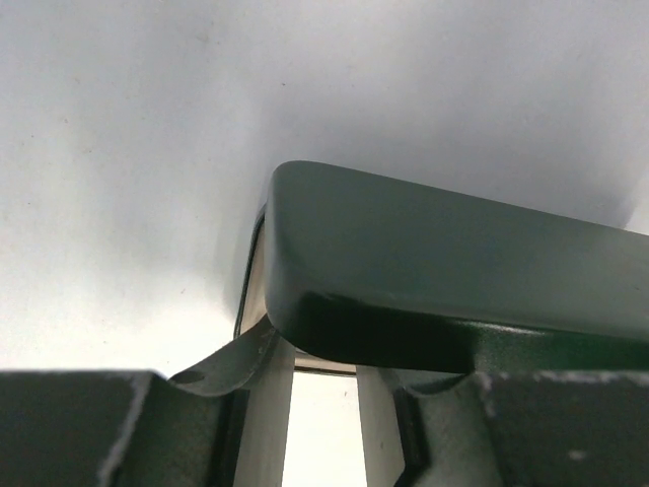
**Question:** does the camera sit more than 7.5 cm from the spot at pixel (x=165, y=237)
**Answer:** yes

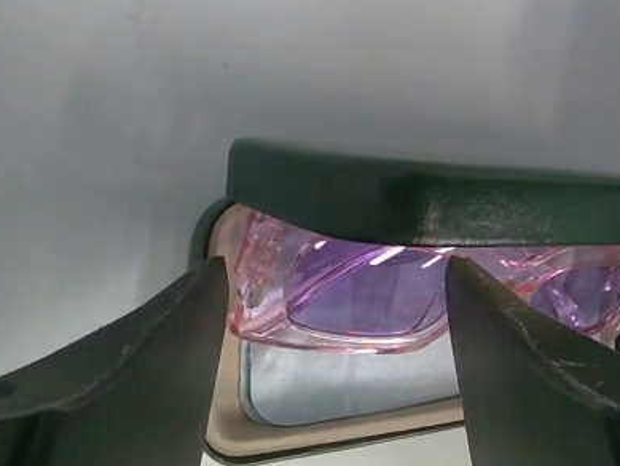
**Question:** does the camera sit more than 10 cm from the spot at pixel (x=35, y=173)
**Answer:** yes

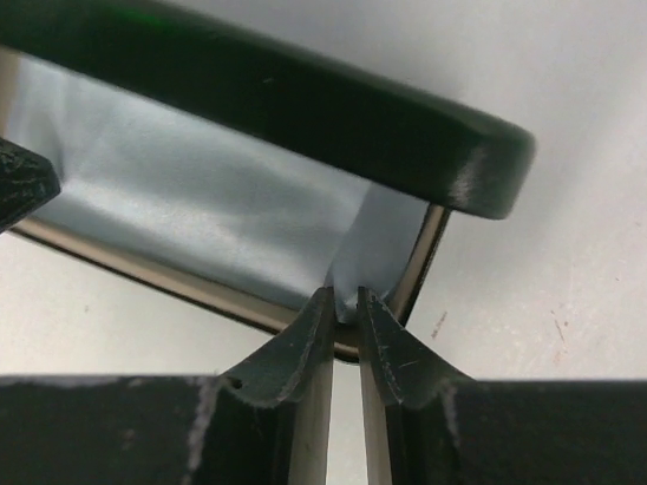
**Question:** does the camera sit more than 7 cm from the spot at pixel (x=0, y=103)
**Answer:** yes

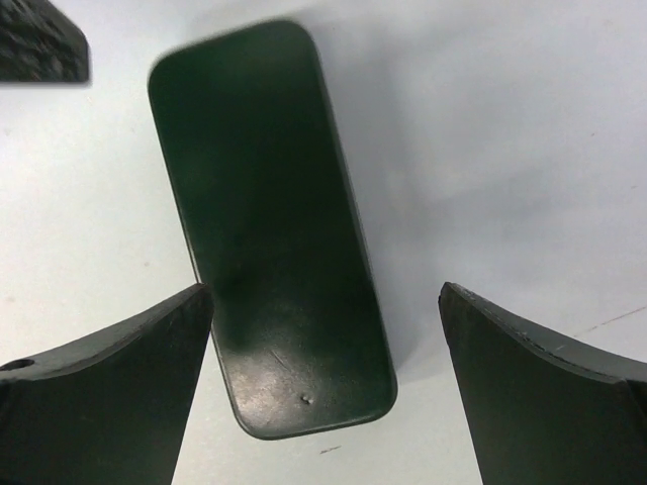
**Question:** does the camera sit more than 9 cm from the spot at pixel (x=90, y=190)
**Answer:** yes

